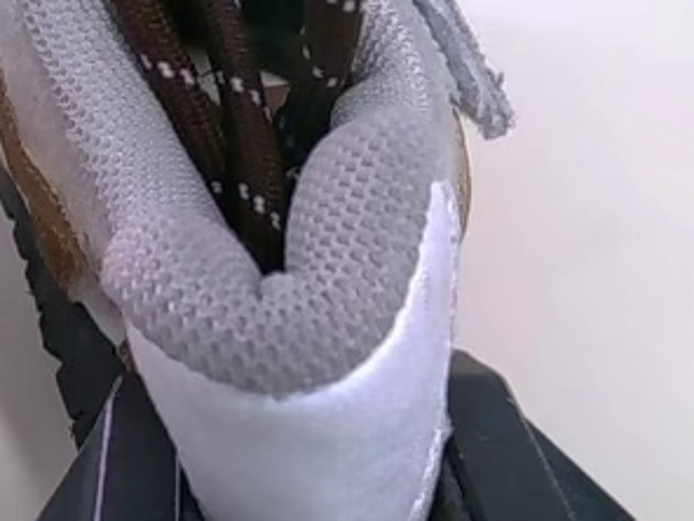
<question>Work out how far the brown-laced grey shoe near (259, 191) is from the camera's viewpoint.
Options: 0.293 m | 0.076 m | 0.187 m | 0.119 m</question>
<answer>0.076 m</answer>
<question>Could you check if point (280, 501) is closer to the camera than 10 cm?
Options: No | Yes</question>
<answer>Yes</answer>
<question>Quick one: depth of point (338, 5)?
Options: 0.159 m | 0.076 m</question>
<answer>0.076 m</answer>
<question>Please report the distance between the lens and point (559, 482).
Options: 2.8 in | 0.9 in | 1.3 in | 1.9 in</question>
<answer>2.8 in</answer>
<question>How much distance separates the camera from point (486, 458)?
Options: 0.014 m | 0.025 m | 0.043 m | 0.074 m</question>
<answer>0.074 m</answer>
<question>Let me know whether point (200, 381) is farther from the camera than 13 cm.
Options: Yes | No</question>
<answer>No</answer>
